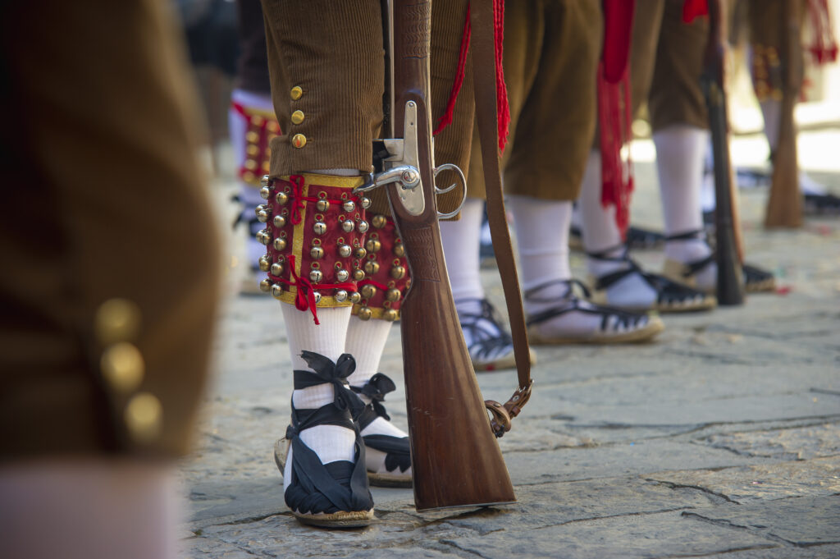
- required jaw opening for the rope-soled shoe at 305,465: 0.10 metres
